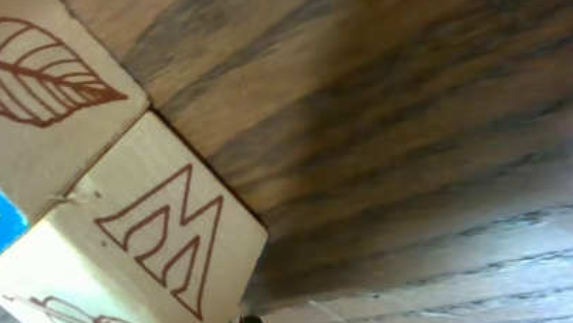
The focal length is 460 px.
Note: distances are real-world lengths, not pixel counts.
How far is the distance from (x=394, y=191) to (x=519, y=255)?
0.02 meters

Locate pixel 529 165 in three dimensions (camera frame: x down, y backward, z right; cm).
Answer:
(0.1, -6.5, 3.2)

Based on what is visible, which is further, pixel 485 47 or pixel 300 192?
pixel 300 192

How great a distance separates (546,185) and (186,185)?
2.02 inches

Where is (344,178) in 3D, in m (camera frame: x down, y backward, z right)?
(0.003, -0.075, 0.009)

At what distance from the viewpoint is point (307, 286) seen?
9.2 centimetres

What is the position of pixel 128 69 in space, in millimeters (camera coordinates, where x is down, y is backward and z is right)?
(-15, -73, -26)

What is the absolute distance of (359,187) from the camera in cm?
7.5

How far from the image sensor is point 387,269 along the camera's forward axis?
0.273ft

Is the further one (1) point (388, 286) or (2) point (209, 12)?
(1) point (388, 286)

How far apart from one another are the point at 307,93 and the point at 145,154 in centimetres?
2.6

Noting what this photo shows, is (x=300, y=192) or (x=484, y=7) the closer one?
(x=484, y=7)

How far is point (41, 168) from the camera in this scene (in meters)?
0.06

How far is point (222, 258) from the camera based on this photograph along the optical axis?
7.5cm

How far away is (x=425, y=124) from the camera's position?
0.215ft

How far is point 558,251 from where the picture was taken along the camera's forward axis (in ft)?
0.23

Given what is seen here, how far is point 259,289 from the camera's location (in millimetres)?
97

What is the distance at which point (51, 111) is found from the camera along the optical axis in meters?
0.06

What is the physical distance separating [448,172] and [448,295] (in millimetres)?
26

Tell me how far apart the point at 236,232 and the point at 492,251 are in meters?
0.04
